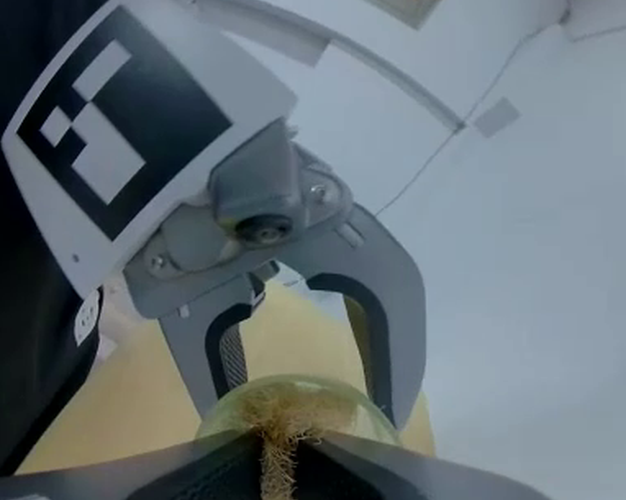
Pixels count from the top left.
Checking the surface at (259, 472) against the surface at (297, 325), the farther from the camera turns out to be the surface at (297, 325).
Between the surface at (258, 333) and the scrubber at pixel (277, 468), the one closer to the camera is the scrubber at pixel (277, 468).
Between the surface at (441, 261) and the surface at (225, 120), the one closer to the camera is the surface at (225, 120).
The direct distance between the scrubber at pixel (277, 468) and the surface at (441, 261) works out to eight hundred eighty-four millimetres.
Judging by eye, the surface at (254, 179) is eighty-two millimetres from the camera.
Judging by eye, the surface at (233, 222) is eighty-three millimetres from the camera.
Measured in 3D, the distance from the surface at (233, 222) to the surface at (254, 179) is sixteen millimetres.
